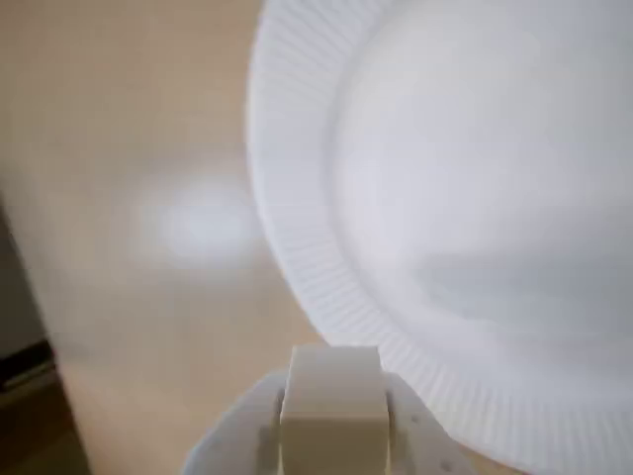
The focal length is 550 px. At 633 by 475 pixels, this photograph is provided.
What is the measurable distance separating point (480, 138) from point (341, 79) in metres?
0.049

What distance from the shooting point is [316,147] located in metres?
0.182

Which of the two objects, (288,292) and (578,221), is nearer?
(578,221)

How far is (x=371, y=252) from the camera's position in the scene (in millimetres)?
184

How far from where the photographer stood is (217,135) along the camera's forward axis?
0.201 meters

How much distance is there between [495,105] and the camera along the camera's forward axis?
0.152 metres

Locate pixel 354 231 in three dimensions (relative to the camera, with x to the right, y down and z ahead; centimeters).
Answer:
(-0.1, -0.1, 18.4)

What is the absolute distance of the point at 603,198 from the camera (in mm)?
145

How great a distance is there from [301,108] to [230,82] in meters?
0.035

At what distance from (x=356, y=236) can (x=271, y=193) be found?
36 millimetres

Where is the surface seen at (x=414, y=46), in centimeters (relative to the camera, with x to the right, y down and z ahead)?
(1.8, -5.8, 15.7)

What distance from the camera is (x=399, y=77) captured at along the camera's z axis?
0.533 ft

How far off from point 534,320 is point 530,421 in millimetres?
39

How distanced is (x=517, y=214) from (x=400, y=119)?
47 millimetres

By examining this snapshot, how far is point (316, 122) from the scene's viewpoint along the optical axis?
0.586 ft

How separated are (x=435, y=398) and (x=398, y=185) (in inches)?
3.02

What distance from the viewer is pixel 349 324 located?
19.4cm

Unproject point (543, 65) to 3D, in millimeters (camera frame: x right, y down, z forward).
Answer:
(54, -49, 143)

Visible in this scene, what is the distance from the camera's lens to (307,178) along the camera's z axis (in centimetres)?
18.7
